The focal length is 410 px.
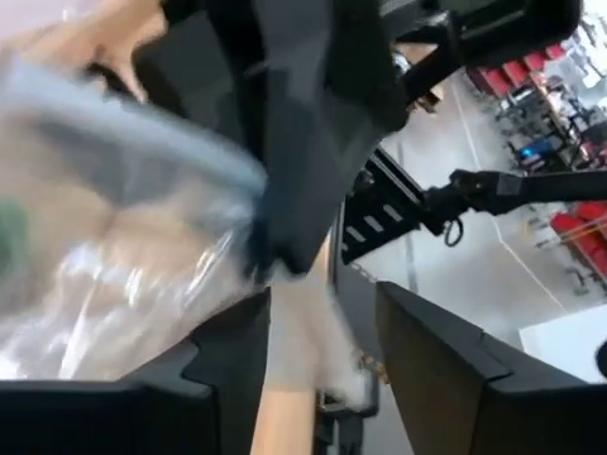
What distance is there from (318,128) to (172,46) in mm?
55

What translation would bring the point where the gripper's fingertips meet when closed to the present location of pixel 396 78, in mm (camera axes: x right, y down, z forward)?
(23, -66, 17)

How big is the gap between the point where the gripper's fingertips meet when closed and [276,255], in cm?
3.1

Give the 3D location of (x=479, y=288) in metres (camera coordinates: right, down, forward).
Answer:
(1.276, 0.446, 3.009)

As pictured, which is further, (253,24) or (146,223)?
(253,24)

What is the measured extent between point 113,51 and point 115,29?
37mm

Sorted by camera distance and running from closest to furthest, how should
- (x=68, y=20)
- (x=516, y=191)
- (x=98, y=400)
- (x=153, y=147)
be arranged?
(x=98, y=400), (x=153, y=147), (x=68, y=20), (x=516, y=191)

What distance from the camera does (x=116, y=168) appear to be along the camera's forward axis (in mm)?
65

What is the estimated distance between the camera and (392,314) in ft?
0.30

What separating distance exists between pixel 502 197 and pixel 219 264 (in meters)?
0.71

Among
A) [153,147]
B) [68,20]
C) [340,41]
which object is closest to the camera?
[153,147]

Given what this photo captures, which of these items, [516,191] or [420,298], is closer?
[420,298]

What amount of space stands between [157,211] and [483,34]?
130mm

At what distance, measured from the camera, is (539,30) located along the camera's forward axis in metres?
0.14

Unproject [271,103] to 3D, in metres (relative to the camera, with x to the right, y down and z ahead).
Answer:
(-0.008, -0.031, 0.101)

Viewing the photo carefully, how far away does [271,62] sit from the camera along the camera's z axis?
0.11 metres

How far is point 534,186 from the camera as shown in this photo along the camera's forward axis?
673mm

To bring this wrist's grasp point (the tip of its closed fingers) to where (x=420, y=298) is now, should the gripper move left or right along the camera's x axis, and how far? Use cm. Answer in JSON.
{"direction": "right", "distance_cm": 2.1}

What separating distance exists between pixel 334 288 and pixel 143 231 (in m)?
0.42

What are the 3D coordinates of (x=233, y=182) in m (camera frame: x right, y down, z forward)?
(-0.014, -0.009, 0.079)

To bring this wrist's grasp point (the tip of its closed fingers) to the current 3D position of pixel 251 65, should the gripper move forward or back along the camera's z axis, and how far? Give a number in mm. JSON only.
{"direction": "forward", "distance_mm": 21}

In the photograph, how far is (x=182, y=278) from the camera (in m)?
0.07

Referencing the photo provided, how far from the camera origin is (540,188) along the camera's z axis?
26.38 inches

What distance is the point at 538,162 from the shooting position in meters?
5.23

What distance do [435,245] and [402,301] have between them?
111.90 inches

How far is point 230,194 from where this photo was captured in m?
0.08

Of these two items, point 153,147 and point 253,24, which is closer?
point 153,147
